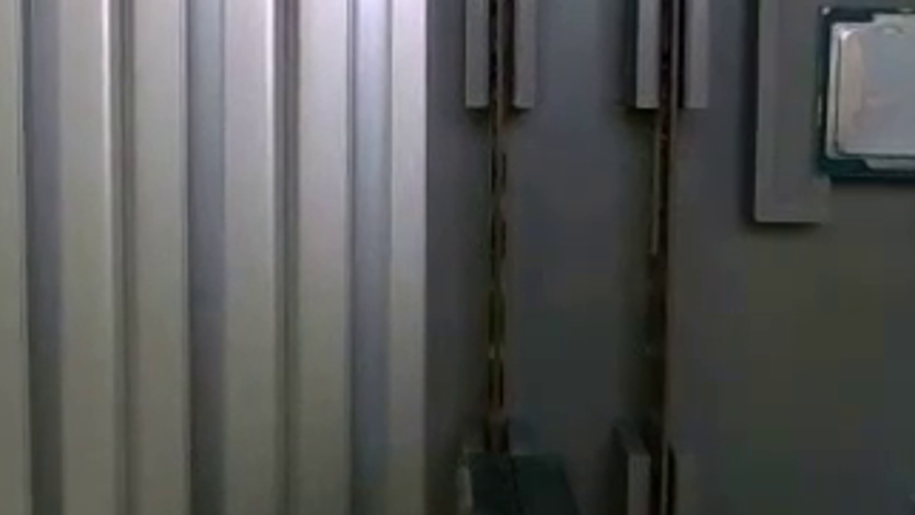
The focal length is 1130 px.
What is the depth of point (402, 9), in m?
0.264
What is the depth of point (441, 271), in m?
0.262
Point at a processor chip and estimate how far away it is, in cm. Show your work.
Location: (905, 66)
Edge pixels: (901, 176), (905, 8)
Apparent span = √((905 - 901)² + (176 - 8)²) = 168 px
Real span ≈ 3.7 cm
Distance = focal length × real span / apparent span = 1130 × 3.7 / 168 = 24.9 cm
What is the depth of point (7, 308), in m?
0.273
